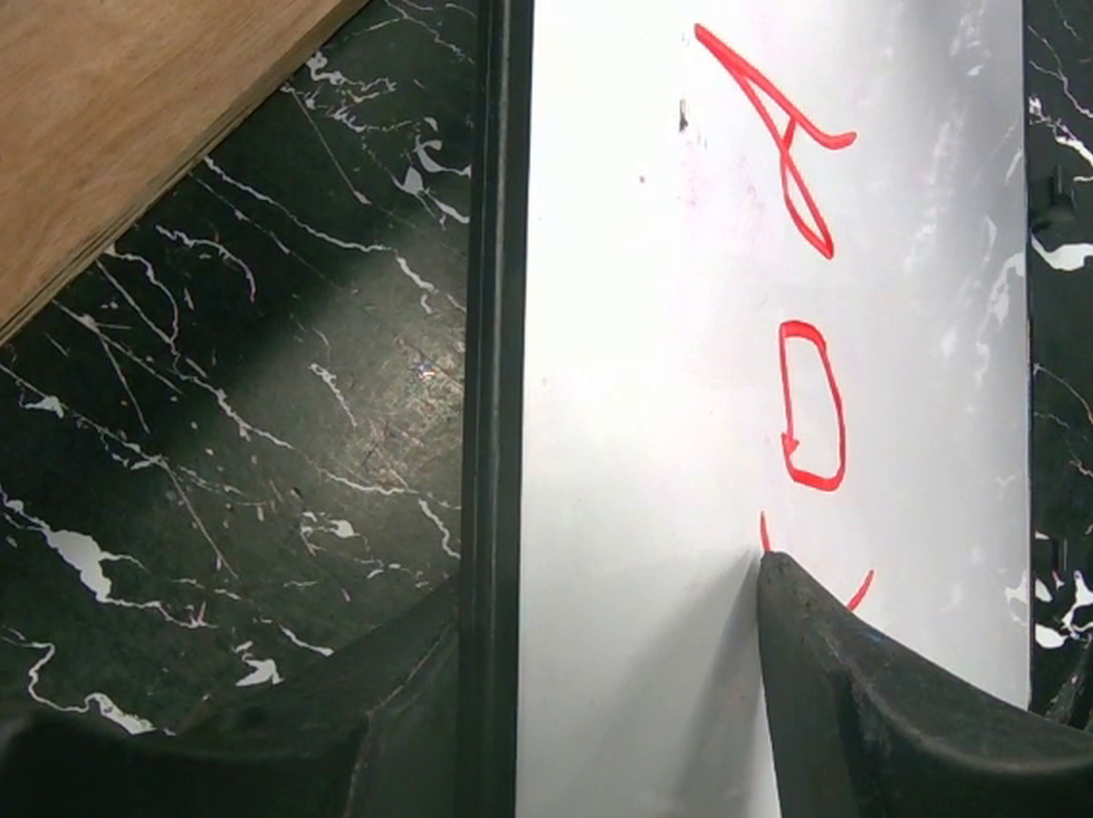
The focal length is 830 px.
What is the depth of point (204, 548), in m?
0.284
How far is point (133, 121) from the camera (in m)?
0.275
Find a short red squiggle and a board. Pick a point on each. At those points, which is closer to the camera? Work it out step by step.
Short red squiggle: pixel (794, 331), depth: about 16.2 cm
Board: pixel (108, 87), depth: about 27.3 cm
Comparison: 16.2 < 27.3
Closer: short red squiggle
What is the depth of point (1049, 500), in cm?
36.0
